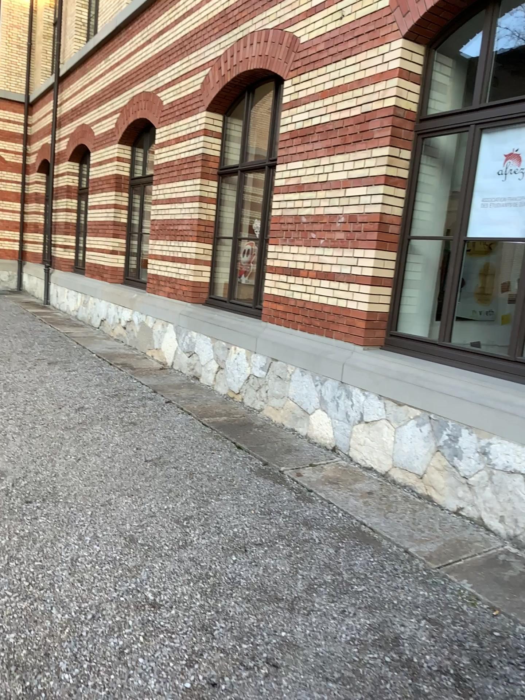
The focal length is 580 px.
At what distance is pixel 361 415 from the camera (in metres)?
4.55

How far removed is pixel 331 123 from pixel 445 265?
62.3 inches

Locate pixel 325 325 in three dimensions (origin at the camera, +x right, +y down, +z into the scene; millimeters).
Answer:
(546, -145, 4945)

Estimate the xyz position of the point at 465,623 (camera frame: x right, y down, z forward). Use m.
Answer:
(0.92, 1.27, 2.61)

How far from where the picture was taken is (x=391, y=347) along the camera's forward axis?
458cm

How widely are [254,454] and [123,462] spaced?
103 cm

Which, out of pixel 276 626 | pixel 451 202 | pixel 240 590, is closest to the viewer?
pixel 276 626

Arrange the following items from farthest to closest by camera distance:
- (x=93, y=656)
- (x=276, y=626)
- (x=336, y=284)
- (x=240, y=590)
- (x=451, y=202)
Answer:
(x=336, y=284)
(x=451, y=202)
(x=240, y=590)
(x=276, y=626)
(x=93, y=656)

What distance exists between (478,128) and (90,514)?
143 inches

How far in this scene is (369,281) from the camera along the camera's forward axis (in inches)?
185

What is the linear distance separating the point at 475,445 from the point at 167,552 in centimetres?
200

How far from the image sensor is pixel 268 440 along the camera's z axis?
4.93 metres

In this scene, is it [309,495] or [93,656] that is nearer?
[93,656]

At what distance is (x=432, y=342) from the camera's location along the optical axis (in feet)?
14.7

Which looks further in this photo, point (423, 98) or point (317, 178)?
point (317, 178)

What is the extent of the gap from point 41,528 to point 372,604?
179 cm

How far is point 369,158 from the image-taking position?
15.3 ft

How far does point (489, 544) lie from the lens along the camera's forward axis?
11.0ft

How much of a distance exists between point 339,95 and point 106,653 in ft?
14.2

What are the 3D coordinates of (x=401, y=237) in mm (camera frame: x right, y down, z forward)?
(1125, -836, 4633)

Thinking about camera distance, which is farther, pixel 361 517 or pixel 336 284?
pixel 336 284

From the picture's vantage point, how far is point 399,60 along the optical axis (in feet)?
14.6

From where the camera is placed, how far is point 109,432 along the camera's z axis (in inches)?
190
